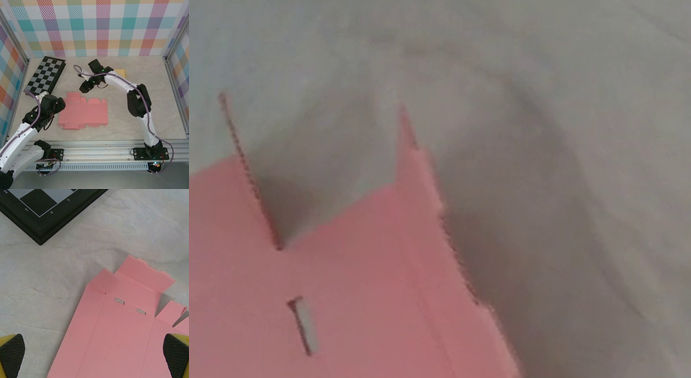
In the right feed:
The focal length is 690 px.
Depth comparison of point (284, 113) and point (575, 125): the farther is point (284, 113).
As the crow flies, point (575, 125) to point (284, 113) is 10.6 centimetres.
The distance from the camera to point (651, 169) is 20.1 centimetres.
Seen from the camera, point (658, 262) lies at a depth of 19.0 centimetres.
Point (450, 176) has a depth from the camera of 22.3 centimetres.
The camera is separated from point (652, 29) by 21.7 centimetres.
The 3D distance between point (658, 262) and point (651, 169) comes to 2.8 centimetres.
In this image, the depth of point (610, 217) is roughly 20.0 centimetres.
